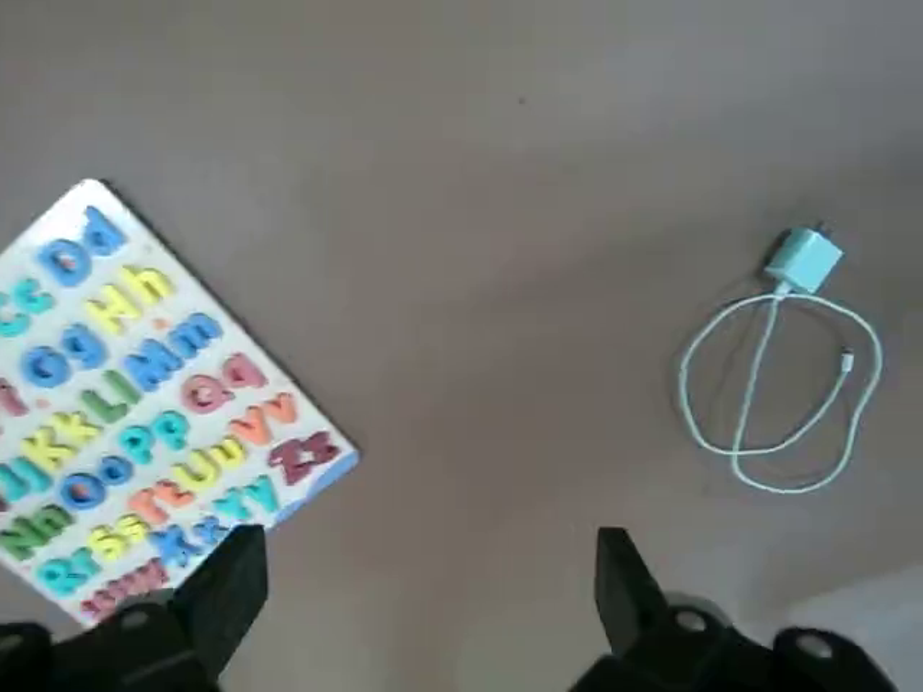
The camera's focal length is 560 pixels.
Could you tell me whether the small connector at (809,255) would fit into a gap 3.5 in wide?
Yes.
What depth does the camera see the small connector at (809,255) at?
Roughly 46.3 cm.
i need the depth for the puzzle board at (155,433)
Roughly 46.4 cm.
